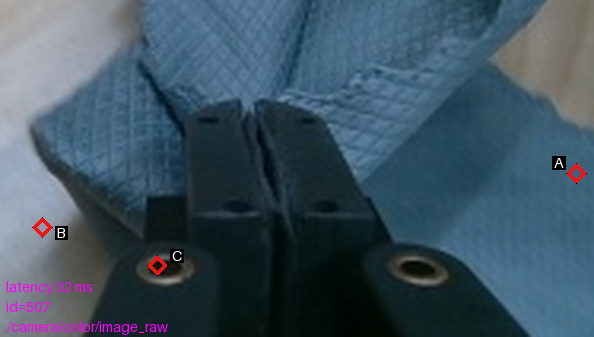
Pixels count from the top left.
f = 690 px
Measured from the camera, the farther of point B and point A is point A.
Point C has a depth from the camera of 7.1 centimetres.
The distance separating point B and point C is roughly 7.8 centimetres.
